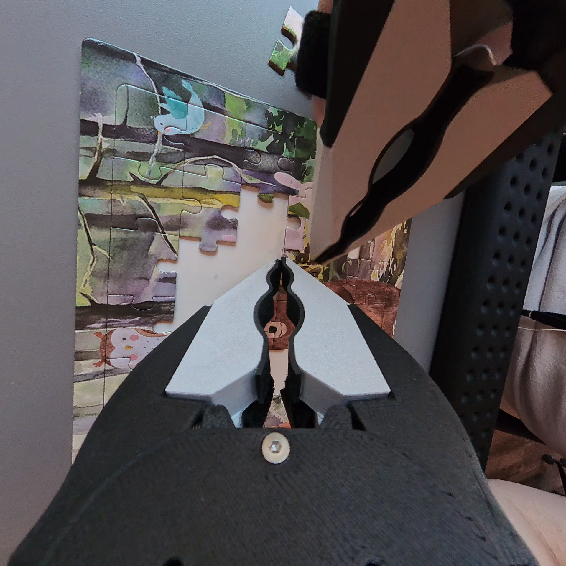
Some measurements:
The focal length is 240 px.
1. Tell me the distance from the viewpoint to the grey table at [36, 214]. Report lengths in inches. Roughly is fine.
4
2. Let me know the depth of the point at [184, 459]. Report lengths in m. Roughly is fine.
0.05
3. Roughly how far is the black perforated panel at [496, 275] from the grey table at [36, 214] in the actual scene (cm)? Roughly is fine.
32
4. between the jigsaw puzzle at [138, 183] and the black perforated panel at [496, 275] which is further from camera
black perforated panel
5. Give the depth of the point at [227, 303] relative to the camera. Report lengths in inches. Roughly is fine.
4
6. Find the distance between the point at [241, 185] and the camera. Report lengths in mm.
141
